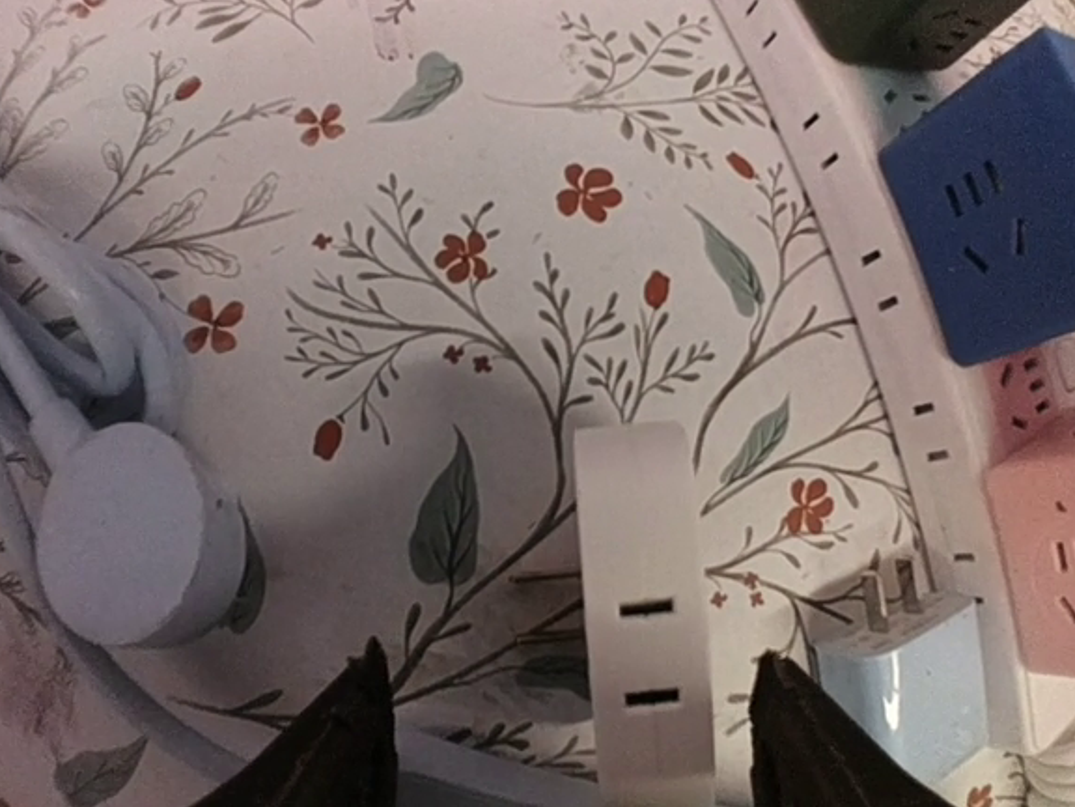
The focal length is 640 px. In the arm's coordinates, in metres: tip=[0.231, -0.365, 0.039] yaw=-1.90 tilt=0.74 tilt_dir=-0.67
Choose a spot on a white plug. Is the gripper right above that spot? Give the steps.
White plug: at (139, 531)
Going straight down, the gripper lands at: (573, 691)
Error right in the image: about -0.069 m
Error up in the image: about 0.023 m
Image right, in the arm's axes = (cos(yaw), sin(yaw)) = (cos(-1.90), sin(-1.90)) = (-0.323, -0.946)
Image up, in the arm's axes = (-sin(yaw), cos(yaw)) = (0.946, -0.323)
Move = error right * image right + error up * image up = -0.069 * (-0.323, -0.946) + 0.023 * (0.946, -0.323) = (0.044, 0.058) m
Goal = tip + move = (0.231, -0.365) + (0.044, 0.058) = (0.275, -0.307) m
Distance to move = sqrt(0.044^2 + 0.058^2) = 0.073 m
Lined up (within 0.02 m)? 0.073 >= 0.02, so no
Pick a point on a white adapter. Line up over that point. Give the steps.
White adapter: at (637, 522)
Going straight down, the gripper lands at: (573, 691)
Error right in the image: about 0.002 m
Error up in the image: about 0.028 m
Image right, in the arm's axes = (cos(yaw), sin(yaw)) = (cos(-1.90), sin(-1.90)) = (-0.323, -0.946)
Image up, in the arm's axes = (-sin(yaw), cos(yaw)) = (0.946, -0.323)
Move = error right * image right + error up * image up = 0.002 * (-0.323, -0.946) + 0.028 * (0.946, -0.323) = (0.026, -0.011) m
Goal = tip + move = (0.231, -0.365) + (0.026, -0.011) = (0.257, -0.376) m
Distance to move = sqrt(0.026^2 + (-0.011)^2) = 0.028 m
Lined up before moving (within 0.02 m)? 0.028 >= 0.02, so no
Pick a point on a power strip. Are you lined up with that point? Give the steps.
Power strip: at (827, 105)
Going straight down, the gripper lands at: (573, 691)
Error right in the image: about 0.072 m
Error up in the image: about 0.132 m
Image right, in the arm's axes = (cos(yaw), sin(yaw)) = (cos(-1.90), sin(-1.90)) = (-0.323, -0.946)
Image up, in the arm's axes = (-sin(yaw), cos(yaw)) = (0.946, -0.323)
Move = error right * image right + error up * image up = 0.072 * (-0.323, -0.946) + 0.132 * (0.946, -0.323) = (0.102, -0.111) m
Goal = tip + move = (0.231, -0.365) + (0.102, -0.111) = (0.333, -0.476) m
Distance to move = sqrt(0.102^2 + (-0.111)^2) = 0.151 m
Lined up (within 0.02 m)? 0.151 >= 0.02, so no
